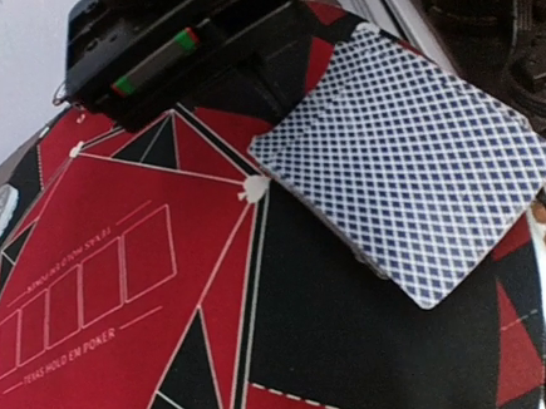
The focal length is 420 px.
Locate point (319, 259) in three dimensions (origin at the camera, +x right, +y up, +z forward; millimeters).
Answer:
(18, -21, 160)

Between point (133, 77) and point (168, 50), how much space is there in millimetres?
14

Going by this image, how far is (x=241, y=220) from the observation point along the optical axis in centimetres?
19.0

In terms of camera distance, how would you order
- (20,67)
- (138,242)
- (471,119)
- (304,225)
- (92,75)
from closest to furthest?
(92,75)
(471,119)
(304,225)
(138,242)
(20,67)

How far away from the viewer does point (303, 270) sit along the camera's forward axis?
0.528 ft

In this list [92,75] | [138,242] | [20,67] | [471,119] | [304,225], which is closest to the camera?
[92,75]

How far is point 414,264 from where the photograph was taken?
0.127 meters

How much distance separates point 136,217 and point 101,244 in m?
0.031

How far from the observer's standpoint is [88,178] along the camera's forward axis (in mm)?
287

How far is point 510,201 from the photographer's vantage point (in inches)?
4.74

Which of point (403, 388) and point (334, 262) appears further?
point (334, 262)

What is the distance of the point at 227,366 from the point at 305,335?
0.035 meters

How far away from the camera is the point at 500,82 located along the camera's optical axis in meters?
0.148

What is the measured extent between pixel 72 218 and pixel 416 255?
23.5cm

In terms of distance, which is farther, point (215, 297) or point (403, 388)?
point (215, 297)

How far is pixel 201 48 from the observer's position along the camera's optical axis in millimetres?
122

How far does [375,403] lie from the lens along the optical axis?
0.400ft

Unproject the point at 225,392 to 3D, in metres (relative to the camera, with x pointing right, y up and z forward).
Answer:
(-0.019, -0.072, 0.151)

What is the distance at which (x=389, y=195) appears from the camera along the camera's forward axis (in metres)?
0.141

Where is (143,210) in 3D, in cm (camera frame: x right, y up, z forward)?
(-7.3, -0.3, 23.2)

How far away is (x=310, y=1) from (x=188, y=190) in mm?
143

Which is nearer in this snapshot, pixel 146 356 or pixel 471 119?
pixel 471 119

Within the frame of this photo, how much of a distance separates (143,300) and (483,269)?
0.503ft
